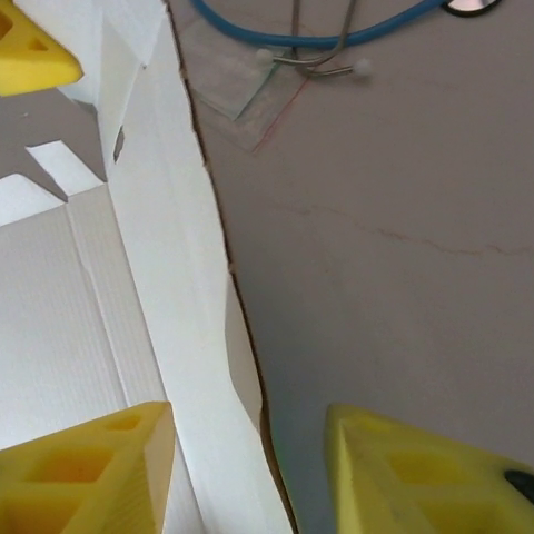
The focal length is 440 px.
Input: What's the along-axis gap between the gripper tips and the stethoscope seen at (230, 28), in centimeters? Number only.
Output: 32.0
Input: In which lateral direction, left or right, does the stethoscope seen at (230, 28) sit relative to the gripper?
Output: left
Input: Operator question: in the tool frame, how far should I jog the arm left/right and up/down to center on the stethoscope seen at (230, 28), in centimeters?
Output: 1.6 left, 8.6 up
